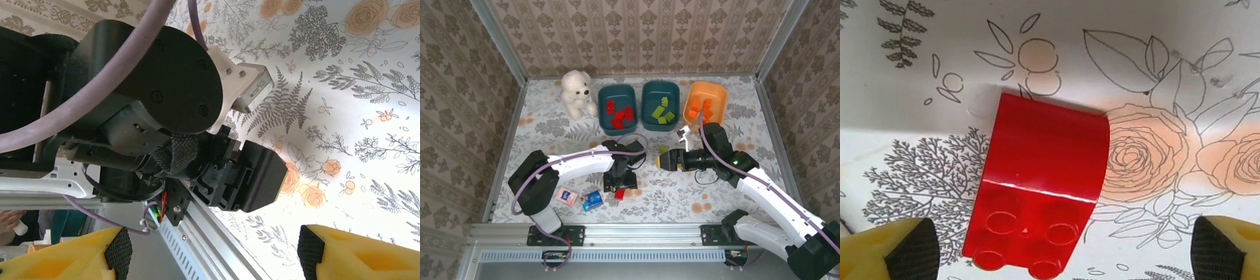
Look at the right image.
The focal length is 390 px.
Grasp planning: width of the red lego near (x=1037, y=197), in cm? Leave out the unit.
3.1
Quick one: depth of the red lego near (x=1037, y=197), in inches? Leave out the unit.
4.1
